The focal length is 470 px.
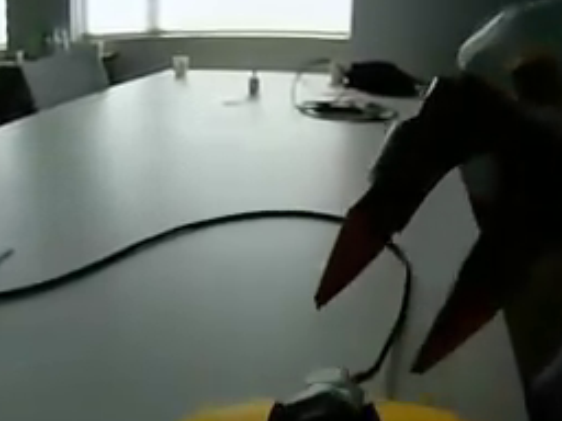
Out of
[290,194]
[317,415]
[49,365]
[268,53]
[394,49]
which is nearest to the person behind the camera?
[317,415]

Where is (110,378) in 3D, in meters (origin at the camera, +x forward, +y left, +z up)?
(0.344, 0.140, -0.136)

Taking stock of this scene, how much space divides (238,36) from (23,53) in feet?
5.48

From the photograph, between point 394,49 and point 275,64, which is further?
point 275,64

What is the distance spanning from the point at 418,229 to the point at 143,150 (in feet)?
1.91

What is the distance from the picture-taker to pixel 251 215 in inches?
24.88

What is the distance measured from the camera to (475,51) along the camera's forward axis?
0.624ft

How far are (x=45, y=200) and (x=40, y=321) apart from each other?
1.076 feet

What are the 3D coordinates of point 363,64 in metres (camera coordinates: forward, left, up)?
(1.633, -0.298, 0.538)

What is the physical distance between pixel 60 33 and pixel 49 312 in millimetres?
2917

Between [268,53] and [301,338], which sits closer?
[301,338]

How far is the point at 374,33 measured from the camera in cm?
217.9

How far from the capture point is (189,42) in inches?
98.85

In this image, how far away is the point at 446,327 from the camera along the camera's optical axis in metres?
0.19

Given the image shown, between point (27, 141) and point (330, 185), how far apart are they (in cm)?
76.0

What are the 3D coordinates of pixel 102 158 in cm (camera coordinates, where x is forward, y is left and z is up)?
(86.7, 35.4, 9.9)

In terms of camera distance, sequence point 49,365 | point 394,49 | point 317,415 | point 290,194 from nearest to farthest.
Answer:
point 317,415 → point 49,365 → point 290,194 → point 394,49

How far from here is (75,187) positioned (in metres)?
0.73

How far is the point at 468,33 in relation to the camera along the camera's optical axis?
2022mm

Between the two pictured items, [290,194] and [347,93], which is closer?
[290,194]

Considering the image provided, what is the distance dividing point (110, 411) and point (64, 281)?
20.7 cm

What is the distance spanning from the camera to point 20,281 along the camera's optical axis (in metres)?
0.47

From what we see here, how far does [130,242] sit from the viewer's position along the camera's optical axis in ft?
1.83
